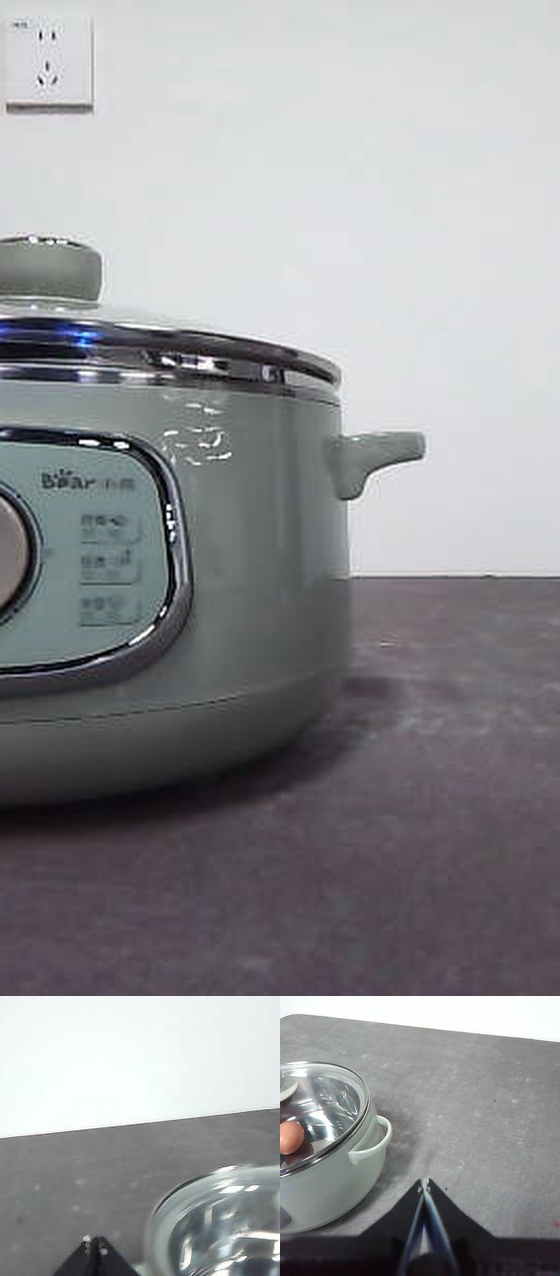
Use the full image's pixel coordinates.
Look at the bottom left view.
<question>Depth of the pot at (166,1269) from the viewer?
A. 28.6 centimetres
B. 55.4 centimetres
C. 107.3 centimetres</question>
<answer>A.</answer>
<question>Guess how far the surface at (20,1063) is from the lens.
A. 241.7 centimetres
B. 132.9 centimetres
C. 73.1 centimetres</question>
<answer>C.</answer>
<question>Kindly provide the distance between the surface at (24,1115) and the pot at (166,1269).
A. 112.8 centimetres
B. 54.7 centimetres</question>
<answer>B.</answer>
